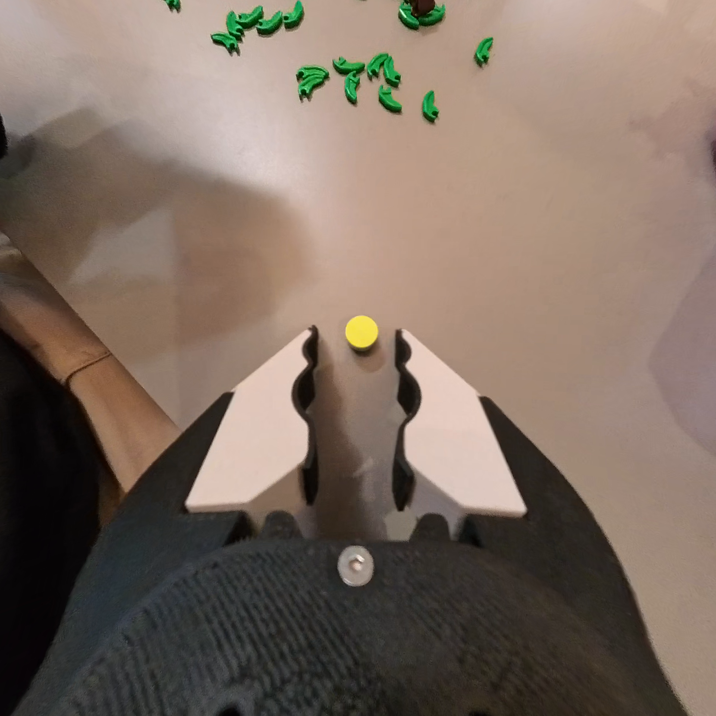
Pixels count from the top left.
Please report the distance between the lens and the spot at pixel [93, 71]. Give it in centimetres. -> 18.2
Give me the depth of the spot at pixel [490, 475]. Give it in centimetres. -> 6.9
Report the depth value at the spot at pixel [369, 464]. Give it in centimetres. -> 15.1
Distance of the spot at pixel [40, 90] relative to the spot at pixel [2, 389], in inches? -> 7.0
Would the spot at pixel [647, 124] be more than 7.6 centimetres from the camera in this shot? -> Yep
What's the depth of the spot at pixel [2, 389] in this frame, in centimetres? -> 14.6
